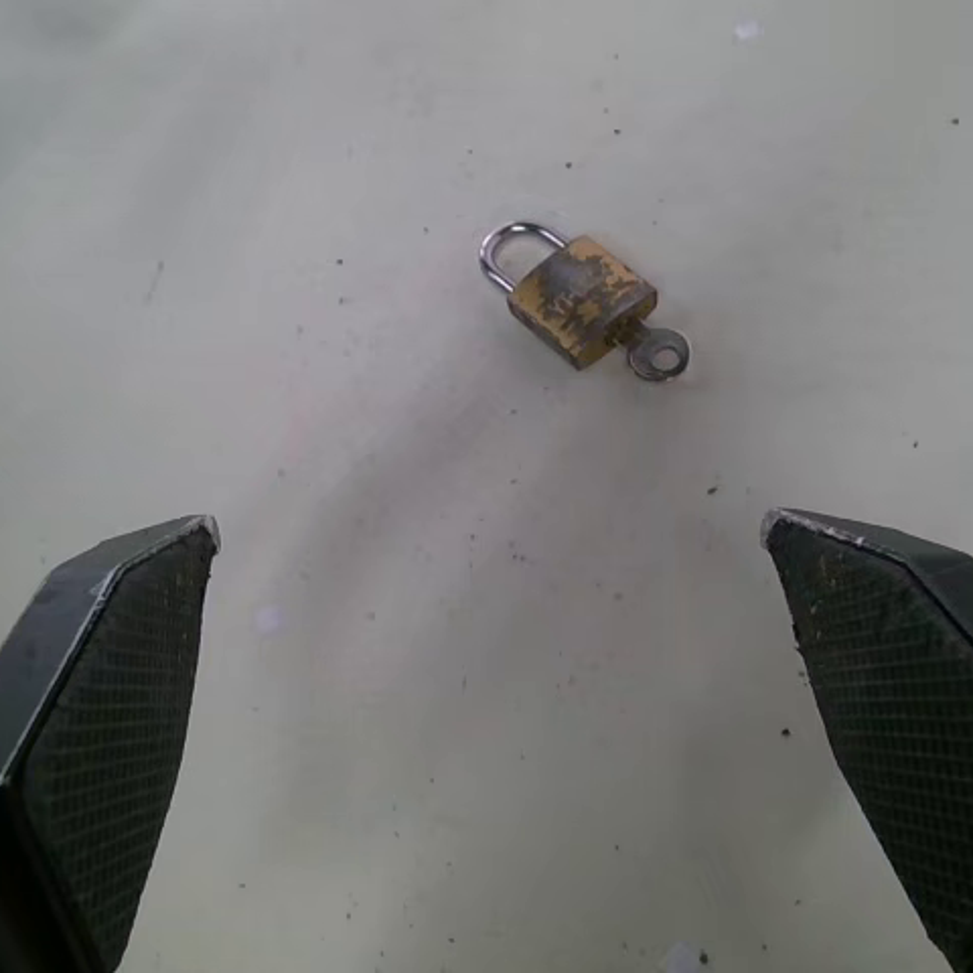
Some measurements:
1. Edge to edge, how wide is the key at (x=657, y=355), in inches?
0.4 in
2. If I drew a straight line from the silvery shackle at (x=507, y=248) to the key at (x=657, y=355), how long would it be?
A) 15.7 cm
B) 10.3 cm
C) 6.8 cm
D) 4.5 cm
D
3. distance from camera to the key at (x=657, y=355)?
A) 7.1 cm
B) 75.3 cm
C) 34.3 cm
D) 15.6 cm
D
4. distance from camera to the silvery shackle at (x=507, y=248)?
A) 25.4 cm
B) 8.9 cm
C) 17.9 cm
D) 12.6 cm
C
